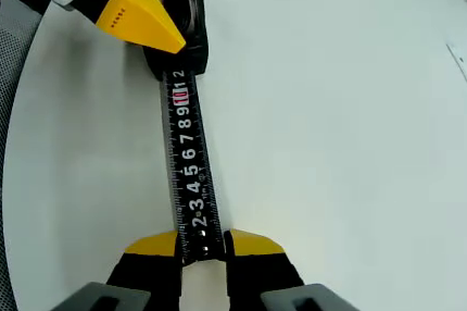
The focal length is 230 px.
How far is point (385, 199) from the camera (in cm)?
12.4
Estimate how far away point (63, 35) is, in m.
0.21
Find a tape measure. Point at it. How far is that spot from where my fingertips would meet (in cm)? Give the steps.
Where the fingertips would meet: pixel (213, 228), depth ≈ 12.5 cm
Tape measure: pixel (197, 215), depth ≈ 11.7 cm
Ahead = object depth − fingertip depth = 11.7 − 12.5 = -0.8 cm
Right of the fingertips ≈ -0.9 cm
Down from the fingertips ≈ -1.2 cm
Distance = √(ahead² + right² + down²) = √((-0.8)² + (-0.9)² + (-1.2)²) = 1.7 cm
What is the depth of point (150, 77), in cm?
17.3
